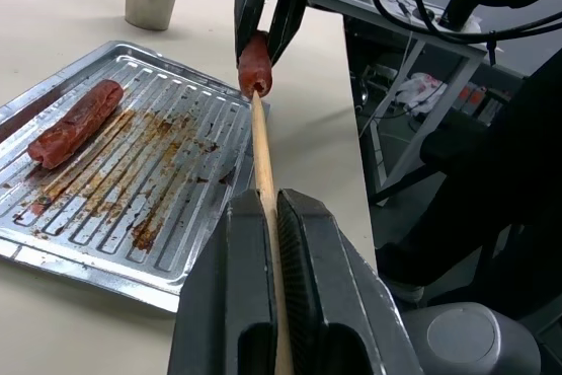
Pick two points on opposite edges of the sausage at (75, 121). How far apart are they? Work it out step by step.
True span ~ 1.8 cm
Edge pixels: (67, 112), (88, 136)
Apparent span = sqrt((88 - 67)**2 + (136 - 112)**2) = 32 px
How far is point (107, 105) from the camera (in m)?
0.243
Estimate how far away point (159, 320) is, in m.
0.152
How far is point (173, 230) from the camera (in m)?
0.190
